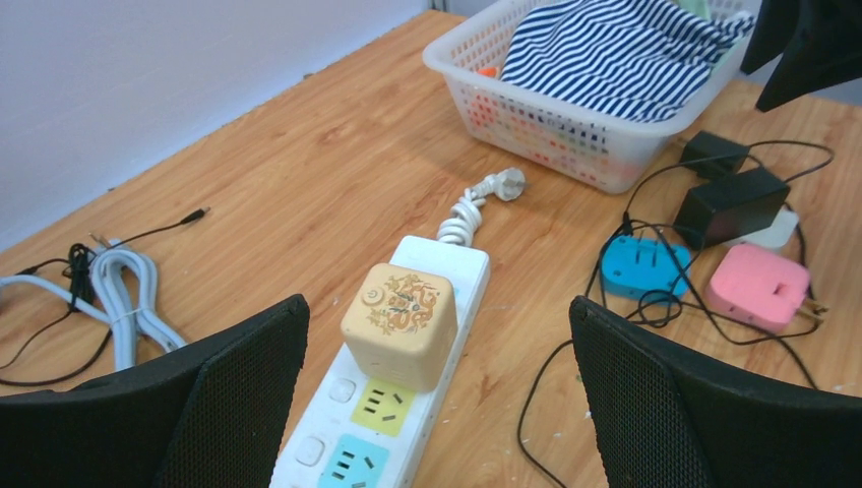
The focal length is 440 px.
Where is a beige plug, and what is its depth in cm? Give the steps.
Position in the image: (399, 322)
Edges: (382, 380), (417, 271)
Apparent span = sqrt((417 - 382)^2 + (380 - 271)^2) = 114 px
Physical span ≈ 7.2 cm
Depth = focal length * physical span / apparent span = 440 * 7.2 / 114 = 27.8 cm
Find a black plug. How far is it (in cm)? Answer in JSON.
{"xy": [707, 146], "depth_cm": 42.1}
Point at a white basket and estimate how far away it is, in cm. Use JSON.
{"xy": [600, 147], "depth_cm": 37.8}
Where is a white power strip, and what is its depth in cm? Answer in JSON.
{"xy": [336, 454], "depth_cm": 26.5}
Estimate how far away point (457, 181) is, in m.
0.47
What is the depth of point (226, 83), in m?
0.60
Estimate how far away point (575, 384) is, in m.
0.31
